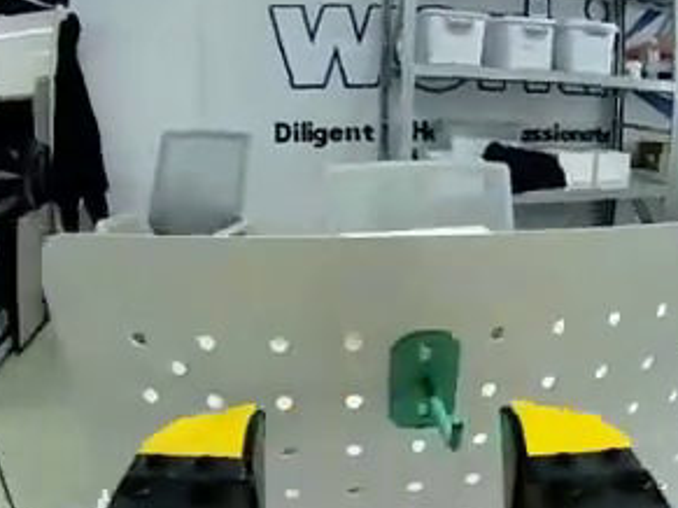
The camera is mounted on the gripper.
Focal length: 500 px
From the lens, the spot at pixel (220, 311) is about 0.17 meters away.
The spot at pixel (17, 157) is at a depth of 2.12 meters.
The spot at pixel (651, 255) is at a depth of 0.17 meters.
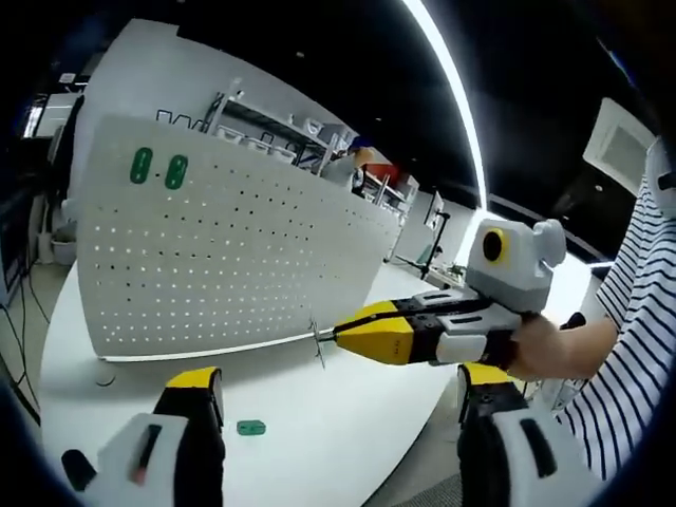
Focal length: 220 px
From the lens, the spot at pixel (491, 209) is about 4.44 meters away.
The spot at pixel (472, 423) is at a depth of 0.06 meters.
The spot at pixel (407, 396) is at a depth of 0.45 meters.
